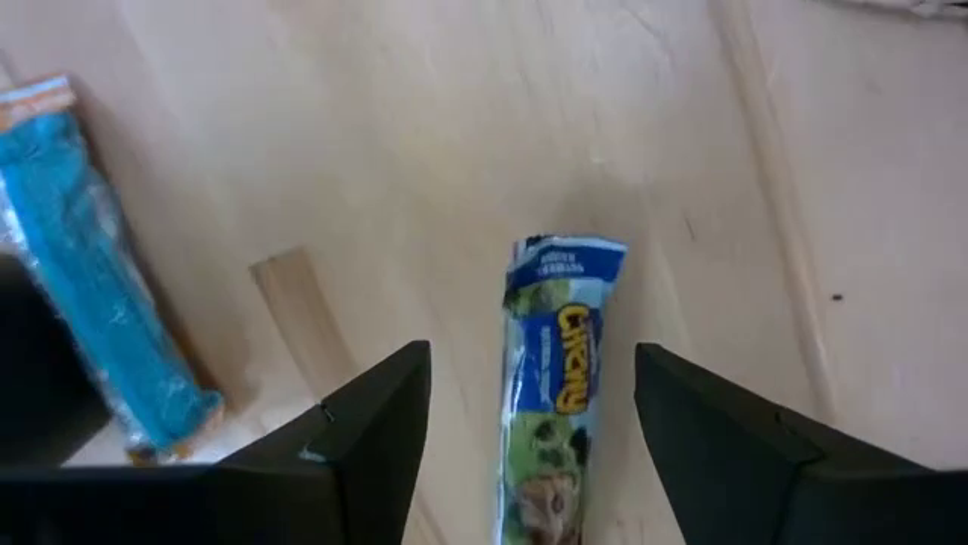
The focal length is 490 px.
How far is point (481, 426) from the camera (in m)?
0.170
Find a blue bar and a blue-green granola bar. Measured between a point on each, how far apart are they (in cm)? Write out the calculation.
Blue bar: pixel (91, 264), depth ~ 15.3 cm
Blue-green granola bar: pixel (558, 385), depth ~ 13.5 cm
Gap across the image ~ 14.9 cm
Depth gap = 15.3 - 13.5 = 1.8 cm
Total distance = sqrt(gap across the image**2 + depth gap**2) = sqrt(14.9**2 + 1.8**2) = 15.0 cm
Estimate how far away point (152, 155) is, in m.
0.166
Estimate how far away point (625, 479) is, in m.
0.166
